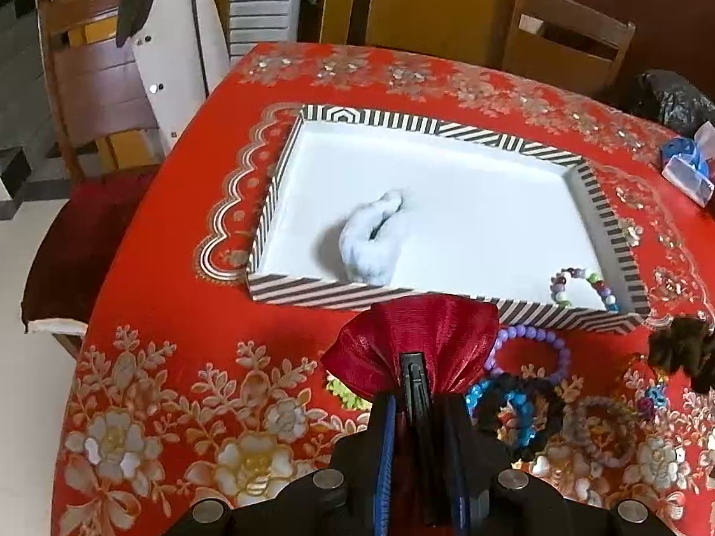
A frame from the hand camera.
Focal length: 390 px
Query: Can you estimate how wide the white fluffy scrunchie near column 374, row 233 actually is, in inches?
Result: 1.6
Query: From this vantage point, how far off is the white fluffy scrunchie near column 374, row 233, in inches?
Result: 10.7
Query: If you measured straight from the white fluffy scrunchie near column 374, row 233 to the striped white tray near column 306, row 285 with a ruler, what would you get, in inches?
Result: 2.4
